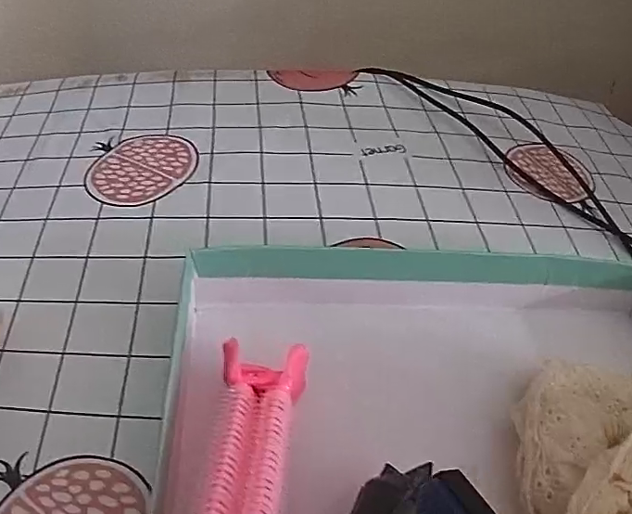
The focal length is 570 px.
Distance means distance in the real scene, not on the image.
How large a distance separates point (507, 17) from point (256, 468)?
1.425 feet

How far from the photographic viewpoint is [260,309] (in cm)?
24.1

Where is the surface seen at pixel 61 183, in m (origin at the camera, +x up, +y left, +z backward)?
(0.045, 0.144, -0.302)

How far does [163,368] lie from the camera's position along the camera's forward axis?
0.222 metres

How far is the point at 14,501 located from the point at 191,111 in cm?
26.9

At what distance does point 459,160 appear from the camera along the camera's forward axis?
348 millimetres

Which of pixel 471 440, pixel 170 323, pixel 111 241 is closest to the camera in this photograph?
pixel 471 440

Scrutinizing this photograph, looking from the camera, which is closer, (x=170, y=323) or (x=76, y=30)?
(x=170, y=323)

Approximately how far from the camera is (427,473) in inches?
6.83

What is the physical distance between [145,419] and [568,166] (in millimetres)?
289

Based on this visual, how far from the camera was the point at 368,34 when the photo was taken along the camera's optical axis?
45.2 centimetres

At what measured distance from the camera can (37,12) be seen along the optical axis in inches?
15.84

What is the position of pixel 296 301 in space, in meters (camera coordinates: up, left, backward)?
(-0.019, 0.008, -0.244)

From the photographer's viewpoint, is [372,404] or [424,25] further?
[424,25]

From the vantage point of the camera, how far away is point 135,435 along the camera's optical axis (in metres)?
0.199

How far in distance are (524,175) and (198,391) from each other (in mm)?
238

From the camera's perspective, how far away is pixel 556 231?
309 millimetres
